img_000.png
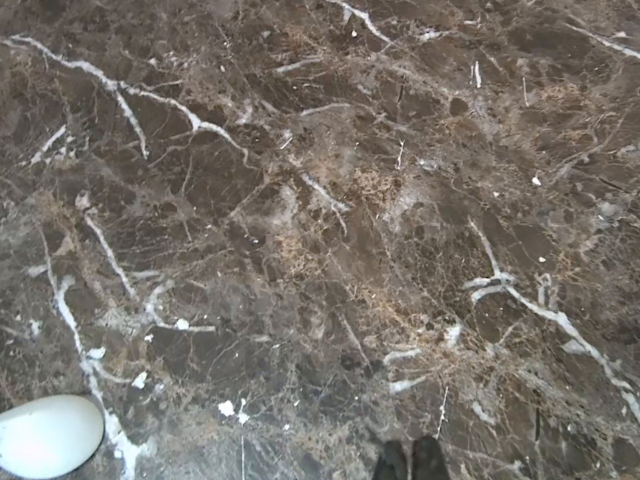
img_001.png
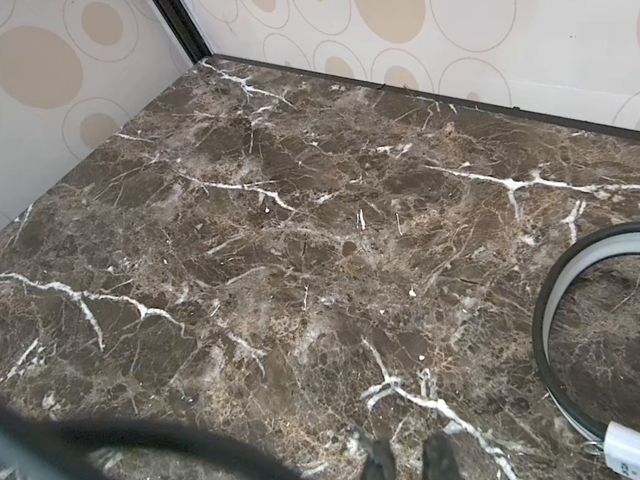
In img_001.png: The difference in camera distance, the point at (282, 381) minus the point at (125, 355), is -3.2in.
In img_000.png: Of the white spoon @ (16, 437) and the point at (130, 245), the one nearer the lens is the white spoon @ (16, 437).
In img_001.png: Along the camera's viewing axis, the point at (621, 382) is 10.1in out.
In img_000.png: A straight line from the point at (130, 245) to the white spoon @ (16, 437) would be 4.8in long.
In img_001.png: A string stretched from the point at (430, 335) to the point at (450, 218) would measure 4.6in.
